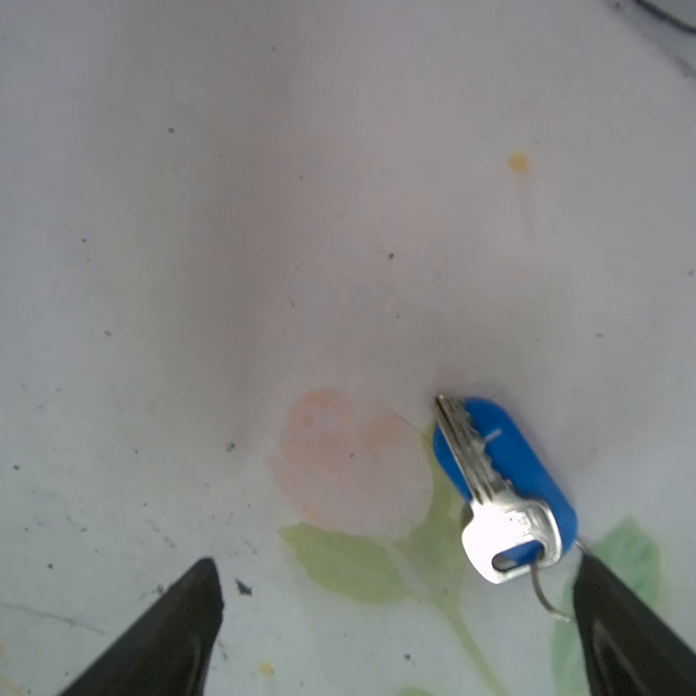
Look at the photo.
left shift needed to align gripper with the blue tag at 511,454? no
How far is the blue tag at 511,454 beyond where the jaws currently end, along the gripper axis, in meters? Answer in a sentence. The along-axis distance from the fingertips to the blue tag at 511,454 works out to 0.024 m.
